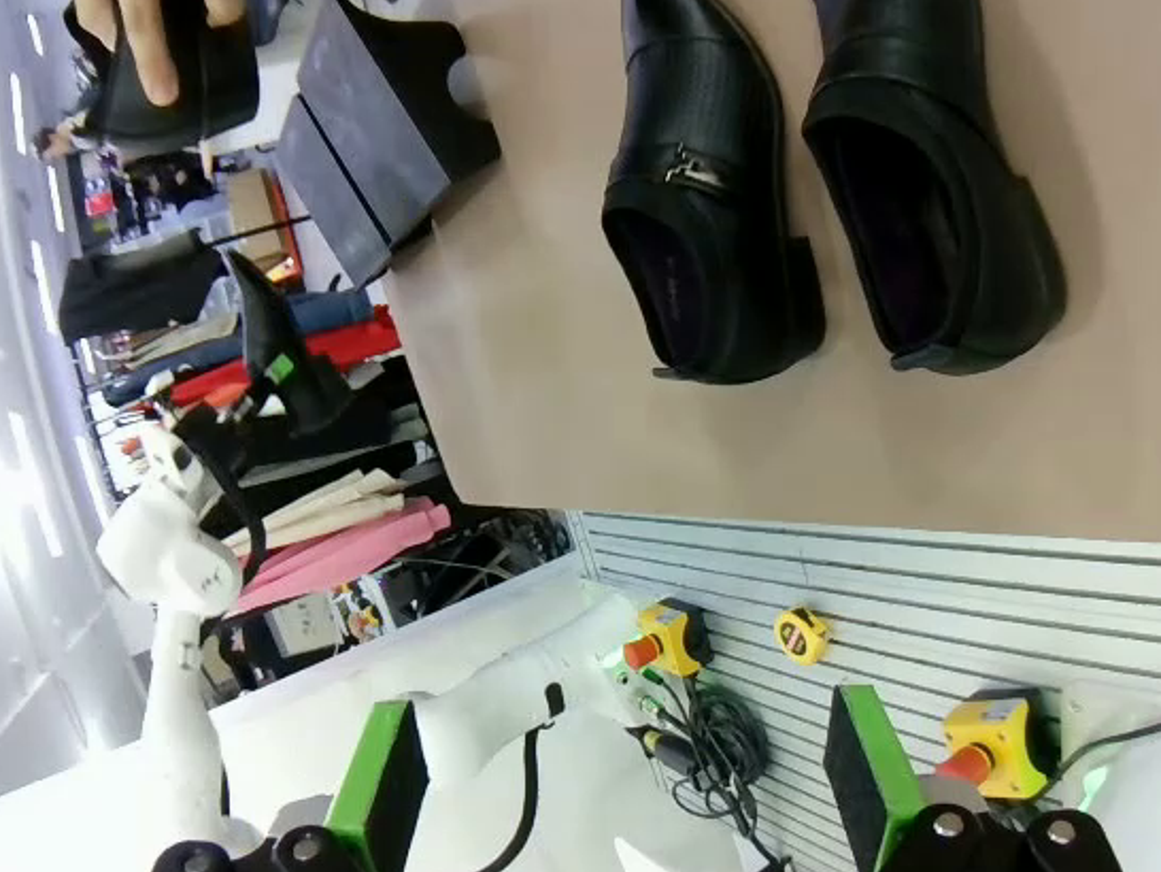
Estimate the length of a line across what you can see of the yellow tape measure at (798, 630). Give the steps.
Physical size ≈ 5.9 cm
Edge pixels: (782, 614), (821, 653)
Size in the image = √((821 - 782)² + (653 - 614)²) = 55 px
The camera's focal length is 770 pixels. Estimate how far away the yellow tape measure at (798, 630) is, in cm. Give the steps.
Depth = focal length × physical size / size in the image = 770 × 5.9 / 55 = 82.6 cm
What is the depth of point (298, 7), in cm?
260.9
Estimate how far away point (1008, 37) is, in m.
0.28
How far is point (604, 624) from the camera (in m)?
1.08
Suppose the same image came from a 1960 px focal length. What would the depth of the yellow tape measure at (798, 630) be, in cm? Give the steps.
Depth = focal length × physical size / size in the image = 1960 × 5.9 / 55 = 210.3 cm
